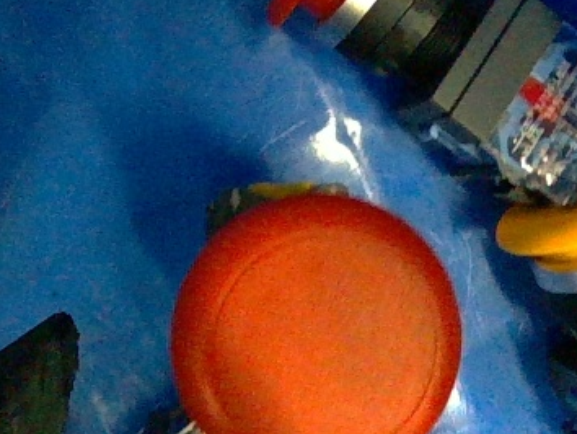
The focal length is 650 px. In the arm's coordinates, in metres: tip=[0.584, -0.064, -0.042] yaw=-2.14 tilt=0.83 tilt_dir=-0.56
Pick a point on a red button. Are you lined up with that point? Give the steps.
Red button: pixel (317, 335)
Going straight down, the gripper lands at: (341, 342)
Gap right in the image ≈ -0.005 m
Gap up in the image ≈ -0.002 m
Image right, in the arm's axes = (cos(yaw), sin(yaw)) = (cos(-2.14), sin(-2.14)) = (-0.539, -0.842)
Image up, in the arm's axes = (-sin(yaw), cos(yaw)) = (0.842, -0.539)
Move = gap right * image right + gap up * image up = -0.005 * (-0.539, -0.842) + (-0.002) * (0.842, -0.539) = (0.001, 0.005) m
Target = tip + move = (0.584, -0.064) + (0.001, 0.005) = (0.585, -0.059) m
Length of the move = sqrt(0.001^2 + 0.005^2) = 0.005 m
Lined up (within 0.02 m)? 0.005 < 0.02, so yes
